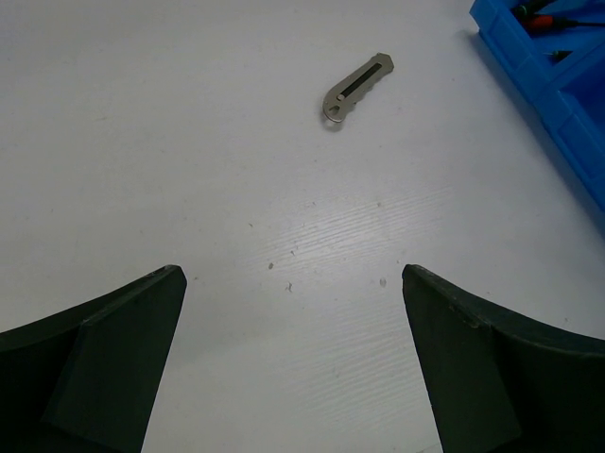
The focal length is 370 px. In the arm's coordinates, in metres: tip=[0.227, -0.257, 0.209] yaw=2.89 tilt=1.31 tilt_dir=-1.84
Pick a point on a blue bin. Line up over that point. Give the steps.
Blue bin: at (565, 90)
Spot straight below the gripper: (286, 340)
Error right in the image ≈ 0.289 m
Error up in the image ≈ 0.248 m
Image right, in the arm's axes = (cos(yaw), sin(yaw)) = (cos(2.89), sin(2.89)) = (-0.969, 0.249)
Image up, in the arm's axes = (-sin(yaw), cos(yaw)) = (-0.249, -0.969)
Move = error right × image right + error up × image up = 0.289 × (-0.969, 0.249) + 0.248 × (-0.249, -0.969) = (-0.342, -0.168) m
Target = tip + move = (0.227, -0.257) + (-0.342, -0.168) = (-0.115, -0.425) m
Distance to move = √((-0.342)² + (-0.168)²) = 0.381 m
Lined up before moving (within 0.02 m)? 0.381 ≥ 0.02, so no
